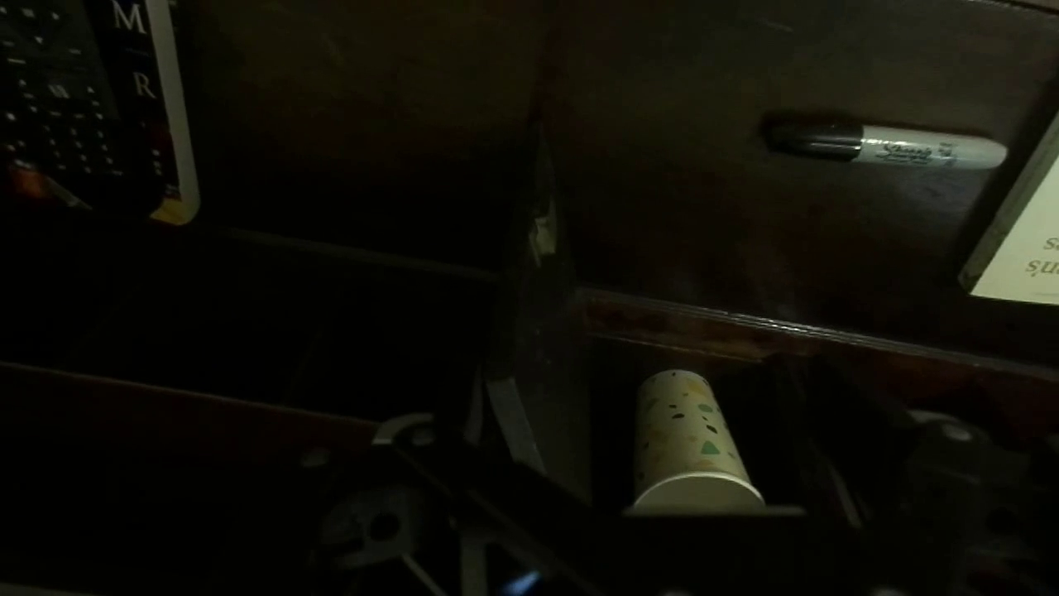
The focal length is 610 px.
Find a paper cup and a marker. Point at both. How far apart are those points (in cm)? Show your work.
Paper cup: at (692, 481), depth ≈ 38.0 cm
Marker: at (858, 143), depth ≈ 34.8 cm
Offset in the image plane ≈ 22.1 cm
Depth offset = 38.0 - 34.8 = 3.2 cm
Straight-line distance = √(offset in the image plane² + depth offset²) = √(22.1² + 3.2²) = 22.3 cm
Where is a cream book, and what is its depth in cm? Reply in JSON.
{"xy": [1013, 266], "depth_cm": 38.5}
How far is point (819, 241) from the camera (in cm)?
40.2
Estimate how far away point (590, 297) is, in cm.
43.5
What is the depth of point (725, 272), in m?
0.423
